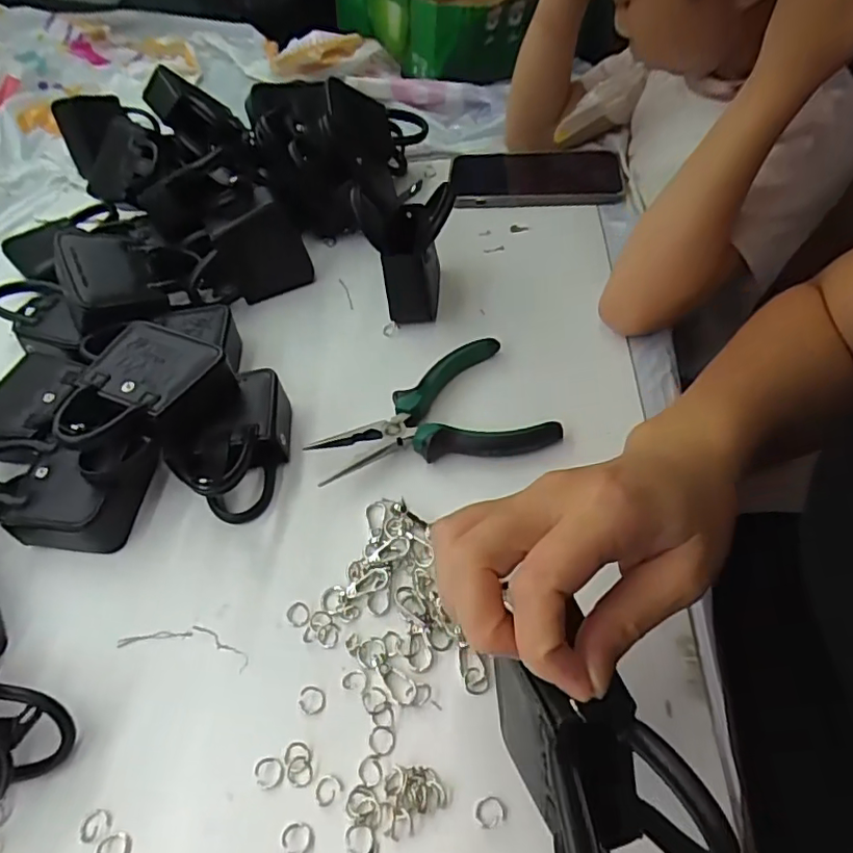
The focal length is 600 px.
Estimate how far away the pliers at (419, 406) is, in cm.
39.1
